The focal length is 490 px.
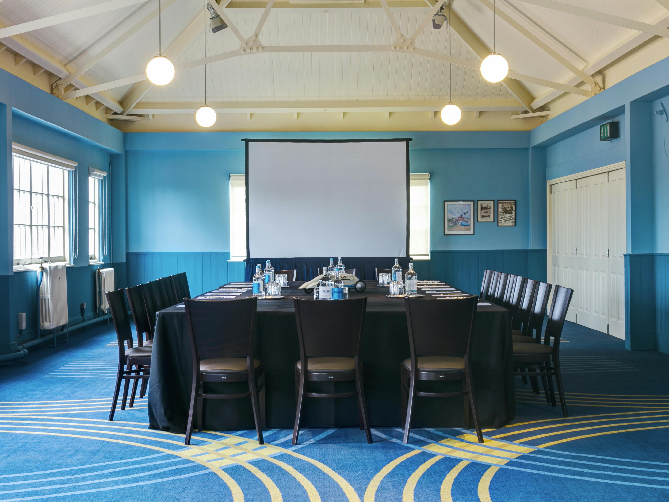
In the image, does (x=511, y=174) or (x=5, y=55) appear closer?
(x=5, y=55)

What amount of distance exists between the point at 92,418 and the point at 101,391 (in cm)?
73

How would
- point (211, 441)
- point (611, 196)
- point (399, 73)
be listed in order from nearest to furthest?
point (211, 441) → point (611, 196) → point (399, 73)

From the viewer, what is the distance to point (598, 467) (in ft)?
9.26

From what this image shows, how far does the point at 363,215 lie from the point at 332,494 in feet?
19.5

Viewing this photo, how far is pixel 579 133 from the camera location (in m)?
7.48

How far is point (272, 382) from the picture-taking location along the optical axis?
349cm

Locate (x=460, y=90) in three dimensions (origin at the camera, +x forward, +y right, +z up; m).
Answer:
(8.38, 2.16, 2.75)

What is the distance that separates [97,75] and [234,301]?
5872 millimetres

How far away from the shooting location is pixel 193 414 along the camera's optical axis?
10.6 feet

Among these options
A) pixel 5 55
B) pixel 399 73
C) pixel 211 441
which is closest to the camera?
pixel 211 441

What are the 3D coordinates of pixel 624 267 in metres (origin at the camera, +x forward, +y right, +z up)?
(6.06, 3.61, -0.21)

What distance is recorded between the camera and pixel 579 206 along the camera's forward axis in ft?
24.9

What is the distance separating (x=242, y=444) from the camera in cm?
321

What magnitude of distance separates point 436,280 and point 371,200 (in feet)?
5.66

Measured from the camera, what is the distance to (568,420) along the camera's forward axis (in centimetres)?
354

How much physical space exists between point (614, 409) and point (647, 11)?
165 inches

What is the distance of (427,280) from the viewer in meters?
6.07

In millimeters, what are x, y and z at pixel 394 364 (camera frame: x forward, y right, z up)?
(3505, 433, -813)

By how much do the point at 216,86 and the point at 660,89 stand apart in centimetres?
639

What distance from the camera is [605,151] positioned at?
22.2 ft

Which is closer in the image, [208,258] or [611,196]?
[611,196]

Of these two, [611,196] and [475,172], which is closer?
[611,196]
